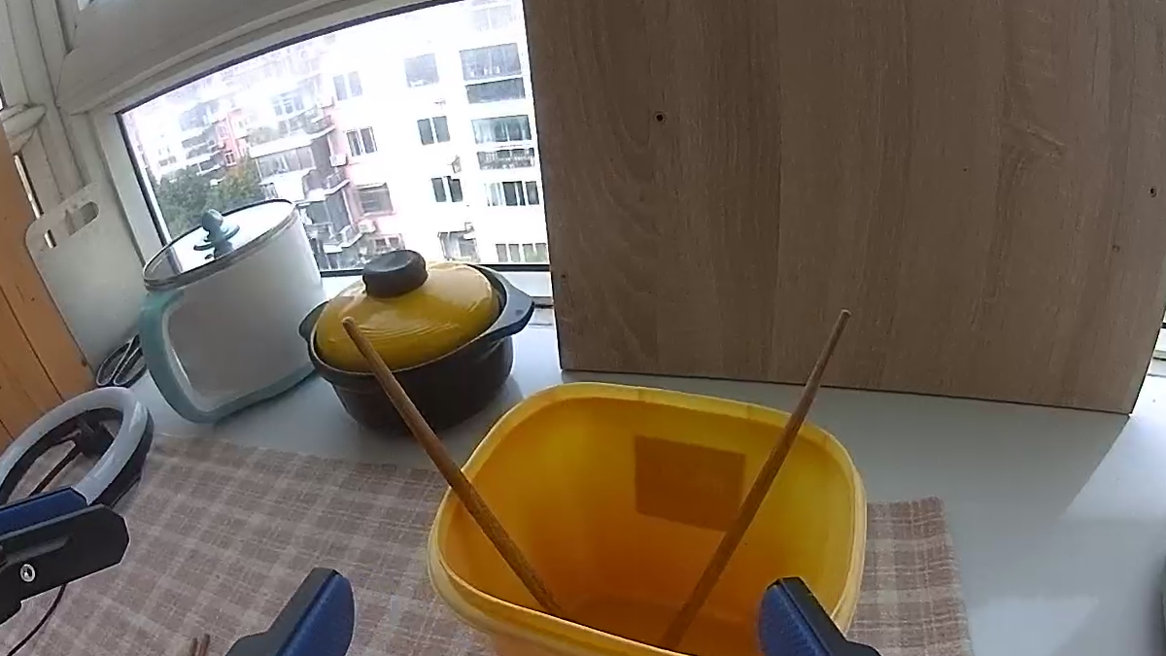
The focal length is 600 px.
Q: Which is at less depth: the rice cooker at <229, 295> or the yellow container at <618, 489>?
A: yellow container
